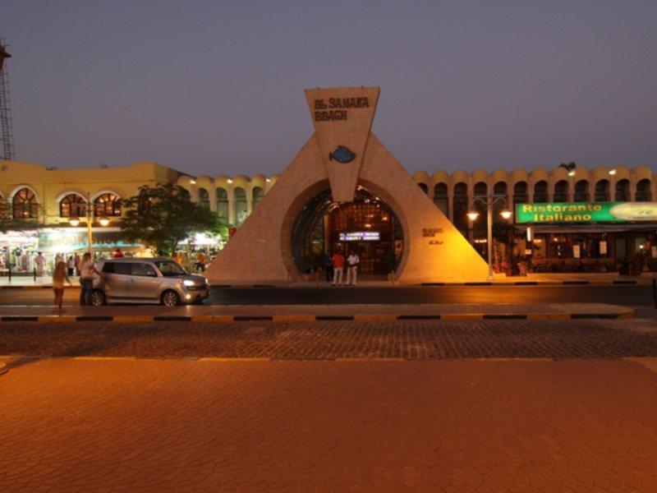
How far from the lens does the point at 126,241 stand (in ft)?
123

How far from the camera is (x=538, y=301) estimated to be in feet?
58.6

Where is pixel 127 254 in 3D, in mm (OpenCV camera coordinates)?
(-14837, 576, 40562)

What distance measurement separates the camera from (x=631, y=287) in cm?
2347

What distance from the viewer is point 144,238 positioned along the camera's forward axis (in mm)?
33688

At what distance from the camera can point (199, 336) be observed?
38.5 ft

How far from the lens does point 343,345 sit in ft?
33.9

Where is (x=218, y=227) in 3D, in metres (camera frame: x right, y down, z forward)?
(-7.73, -1.35, 38.44)

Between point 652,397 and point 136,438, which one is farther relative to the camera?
point 652,397

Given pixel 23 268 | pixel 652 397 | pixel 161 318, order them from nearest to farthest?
pixel 652 397 < pixel 161 318 < pixel 23 268

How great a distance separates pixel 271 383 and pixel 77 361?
3.83 meters

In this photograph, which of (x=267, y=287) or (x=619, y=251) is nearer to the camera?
(x=267, y=287)

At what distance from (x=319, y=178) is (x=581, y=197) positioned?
26.0m

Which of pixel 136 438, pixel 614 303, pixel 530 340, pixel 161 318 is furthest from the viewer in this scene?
pixel 614 303

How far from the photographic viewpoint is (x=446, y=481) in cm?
432

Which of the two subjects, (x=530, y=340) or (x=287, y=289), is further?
(x=287, y=289)

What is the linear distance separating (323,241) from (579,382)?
32.4m

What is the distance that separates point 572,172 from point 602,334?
34842 millimetres

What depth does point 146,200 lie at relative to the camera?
36.3 m

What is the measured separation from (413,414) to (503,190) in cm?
4109

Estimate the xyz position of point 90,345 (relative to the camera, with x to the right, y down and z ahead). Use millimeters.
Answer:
(-4669, 1944, 10781)

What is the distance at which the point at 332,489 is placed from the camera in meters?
4.22

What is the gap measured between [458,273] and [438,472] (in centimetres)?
2391
